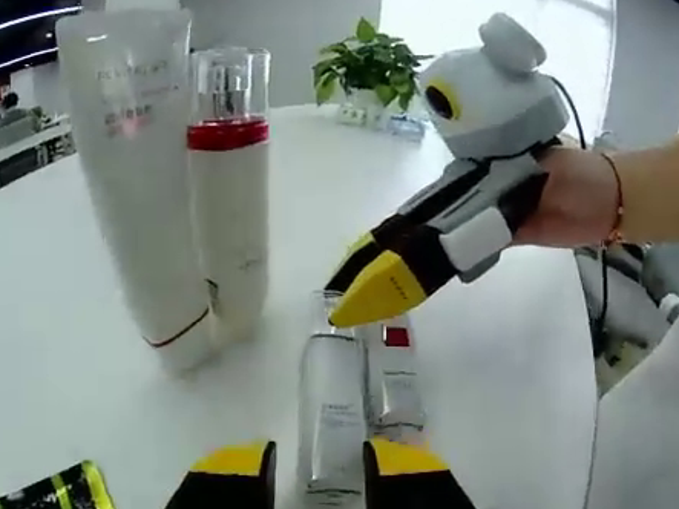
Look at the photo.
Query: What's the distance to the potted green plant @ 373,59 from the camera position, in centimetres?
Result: Roughly 89.1 cm from the viewpoint.
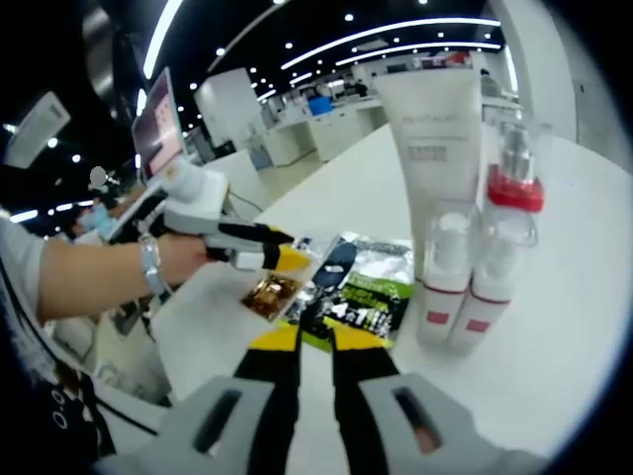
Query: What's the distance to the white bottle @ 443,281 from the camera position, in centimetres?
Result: Roughly 9.2 cm from the viewpoint.
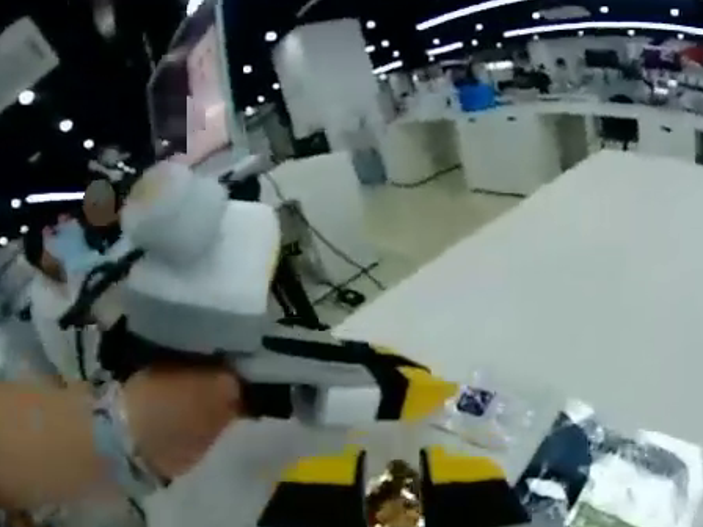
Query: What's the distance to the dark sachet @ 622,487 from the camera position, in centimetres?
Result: Roughly 10.0 cm from the viewpoint.
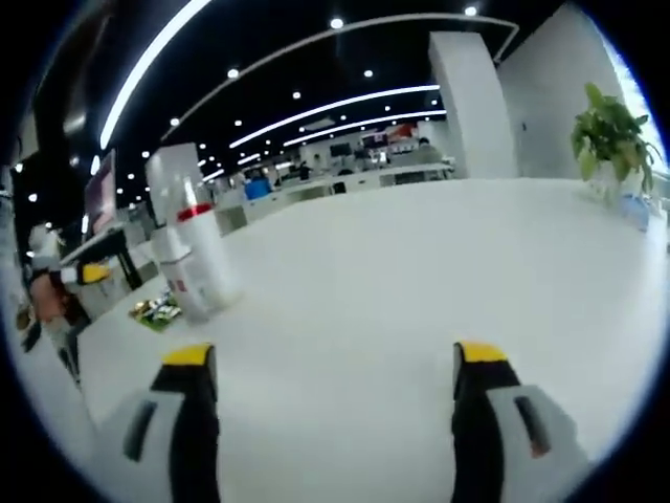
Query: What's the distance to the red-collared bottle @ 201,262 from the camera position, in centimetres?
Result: Roughly 22.0 cm from the viewpoint.
